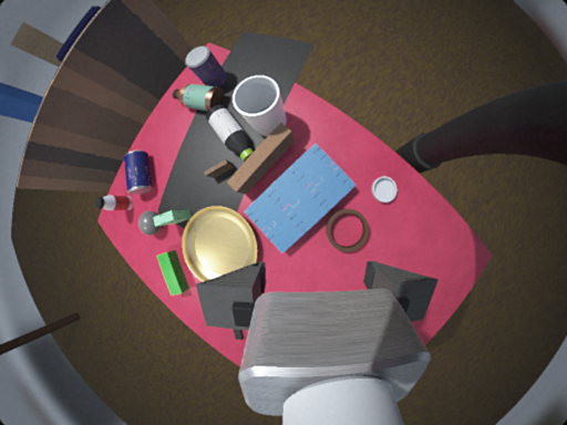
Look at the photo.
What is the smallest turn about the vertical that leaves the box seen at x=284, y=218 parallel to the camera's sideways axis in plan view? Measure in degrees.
43 degrees.
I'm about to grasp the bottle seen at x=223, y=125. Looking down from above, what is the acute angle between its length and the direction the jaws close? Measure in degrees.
53 degrees.
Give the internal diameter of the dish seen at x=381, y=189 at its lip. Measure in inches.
2.1 inches.
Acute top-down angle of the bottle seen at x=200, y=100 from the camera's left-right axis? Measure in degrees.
20 degrees.
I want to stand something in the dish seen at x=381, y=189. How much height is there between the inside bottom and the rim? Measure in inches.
0.5 inches.
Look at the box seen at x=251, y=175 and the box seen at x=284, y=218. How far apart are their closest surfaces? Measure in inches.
1.2 inches.
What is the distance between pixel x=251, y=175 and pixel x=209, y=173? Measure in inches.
4.3 inches.
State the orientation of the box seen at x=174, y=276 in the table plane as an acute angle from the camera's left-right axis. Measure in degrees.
71 degrees.
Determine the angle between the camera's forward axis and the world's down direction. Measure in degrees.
8 degrees.
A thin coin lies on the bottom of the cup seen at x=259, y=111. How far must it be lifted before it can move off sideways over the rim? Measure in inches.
5.2 inches.
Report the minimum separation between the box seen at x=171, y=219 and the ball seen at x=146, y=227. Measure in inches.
1.0 inches.
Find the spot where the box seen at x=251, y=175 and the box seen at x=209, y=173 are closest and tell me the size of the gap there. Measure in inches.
1.5 inches.
